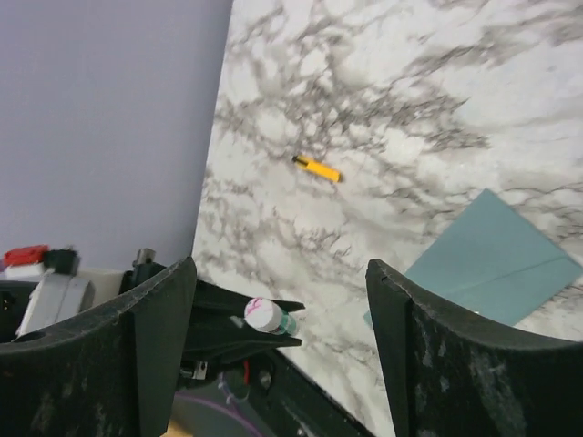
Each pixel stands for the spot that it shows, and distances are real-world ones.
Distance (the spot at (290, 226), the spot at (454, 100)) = 0.297m.
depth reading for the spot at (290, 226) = 0.576m.
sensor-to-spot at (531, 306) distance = 0.331m.
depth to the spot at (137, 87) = 0.680m.
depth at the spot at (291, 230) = 0.576m.
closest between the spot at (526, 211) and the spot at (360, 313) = The spot at (526, 211).
